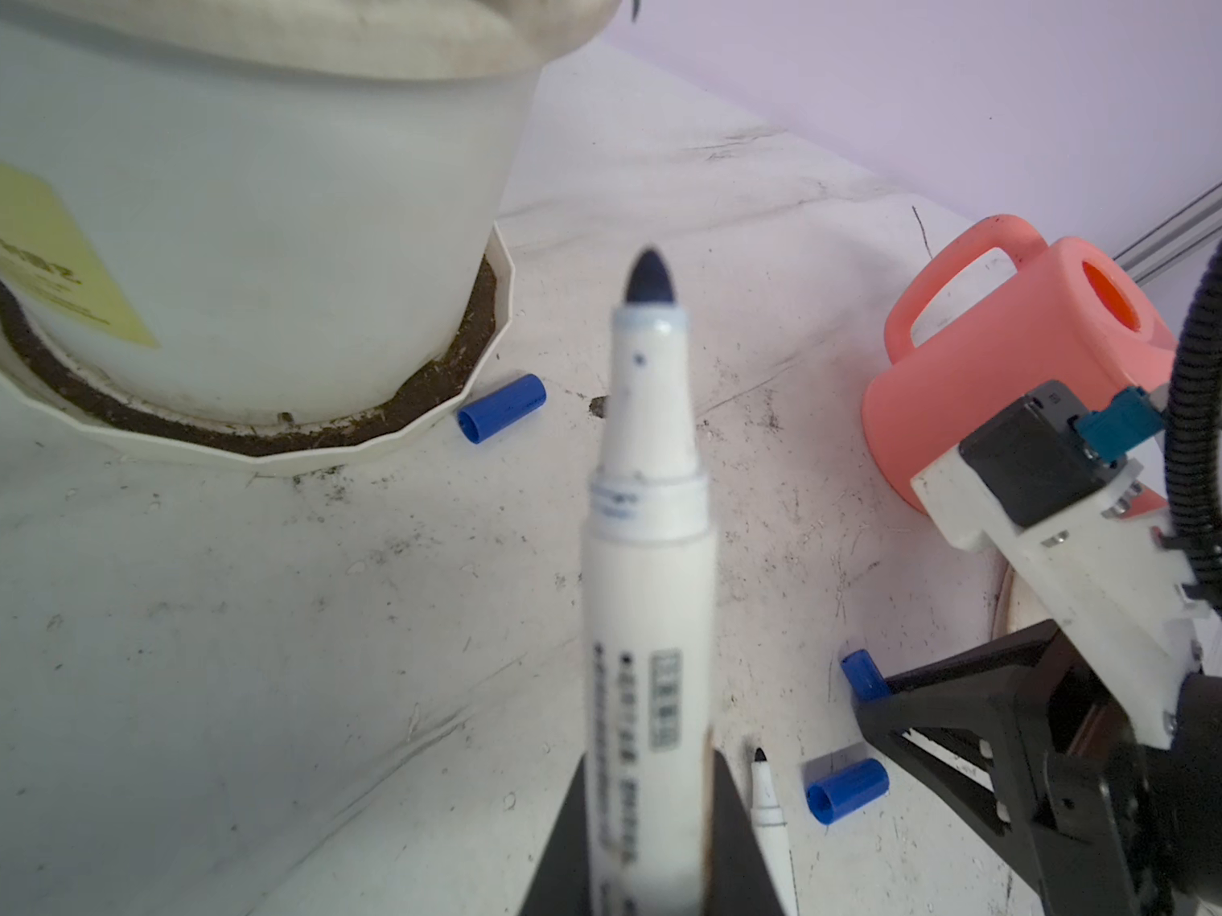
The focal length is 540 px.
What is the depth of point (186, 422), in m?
0.17
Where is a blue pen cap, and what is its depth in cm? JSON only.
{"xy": [517, 400], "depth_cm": 21.2}
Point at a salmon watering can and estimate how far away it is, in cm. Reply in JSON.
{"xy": [1069, 323], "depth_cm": 23.7}
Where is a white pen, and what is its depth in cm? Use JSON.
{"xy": [630, 732], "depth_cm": 5.2}
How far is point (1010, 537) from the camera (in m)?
0.16
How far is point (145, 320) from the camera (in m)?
0.13
